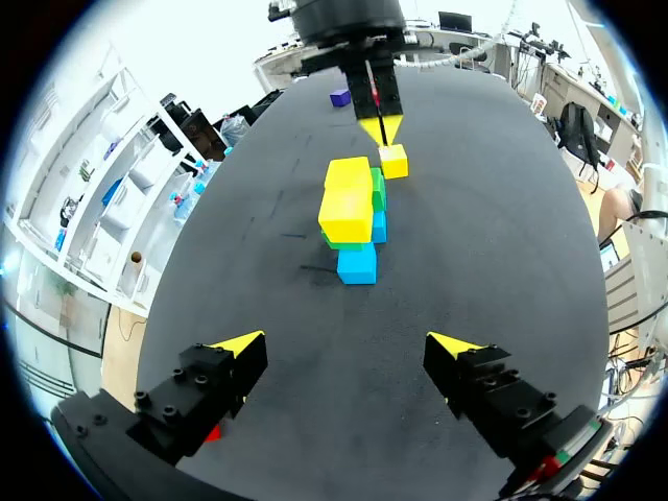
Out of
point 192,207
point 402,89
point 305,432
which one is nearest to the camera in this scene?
point 305,432

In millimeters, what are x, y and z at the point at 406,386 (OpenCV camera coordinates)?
(53, 112, 158)

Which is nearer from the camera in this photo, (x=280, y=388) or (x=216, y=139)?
(x=280, y=388)

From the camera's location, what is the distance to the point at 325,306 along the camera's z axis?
20.9 cm

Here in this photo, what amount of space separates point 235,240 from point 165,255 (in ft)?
4.85

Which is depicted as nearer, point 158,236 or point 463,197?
point 463,197

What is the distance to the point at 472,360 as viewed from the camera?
65 mm

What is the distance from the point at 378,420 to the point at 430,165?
0.966 ft

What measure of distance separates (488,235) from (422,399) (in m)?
0.17

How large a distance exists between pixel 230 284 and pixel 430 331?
0.23 meters

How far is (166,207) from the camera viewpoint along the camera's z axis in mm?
1245

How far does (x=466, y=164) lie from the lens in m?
0.25

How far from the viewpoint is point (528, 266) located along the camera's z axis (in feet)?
0.56

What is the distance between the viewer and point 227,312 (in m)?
0.23

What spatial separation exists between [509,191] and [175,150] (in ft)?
6.20

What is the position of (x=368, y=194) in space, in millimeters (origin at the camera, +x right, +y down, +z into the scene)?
(18, -44, 155)

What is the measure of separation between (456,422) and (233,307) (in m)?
0.26

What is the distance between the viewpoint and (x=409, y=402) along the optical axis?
15.0 cm

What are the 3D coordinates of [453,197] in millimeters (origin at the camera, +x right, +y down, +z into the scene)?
(128, -67, 228)

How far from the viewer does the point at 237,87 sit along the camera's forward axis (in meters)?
1.76

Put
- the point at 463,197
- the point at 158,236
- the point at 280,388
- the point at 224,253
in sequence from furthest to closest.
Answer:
the point at 158,236
the point at 224,253
the point at 463,197
the point at 280,388

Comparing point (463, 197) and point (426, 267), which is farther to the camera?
point (463, 197)

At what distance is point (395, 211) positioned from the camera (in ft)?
0.78
